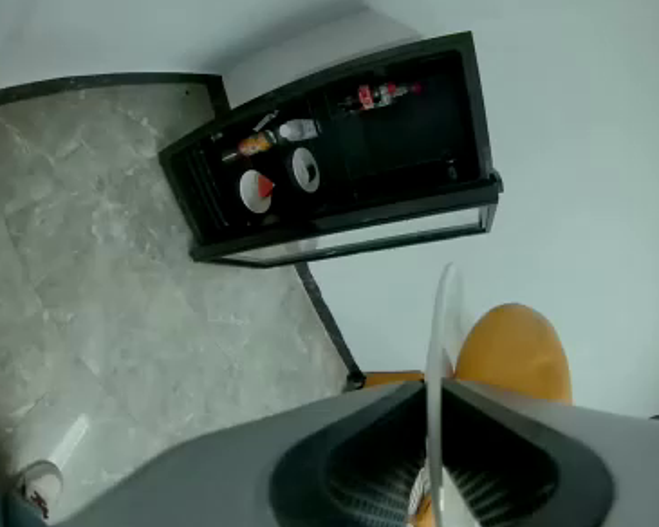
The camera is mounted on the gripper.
Q: distance the fridge at (347, 156) and the food at (257, 192)
Use centimeters.
A: about 34.2cm
Q: Depth estimate for point (629, 408), please. Use centimeters.
A: about 116.1cm
Q: Check: the food at (257, 192) nearer than 240cm to camera? Return a boolean.
A: true
Q: The fridge at (347, 156) or point (347, 282): which one is nearer the camera?
A: the fridge at (347, 156)
Q: Has point (436, 156) got more than 200cm of space between it and the camera? Return a boolean.
A: false
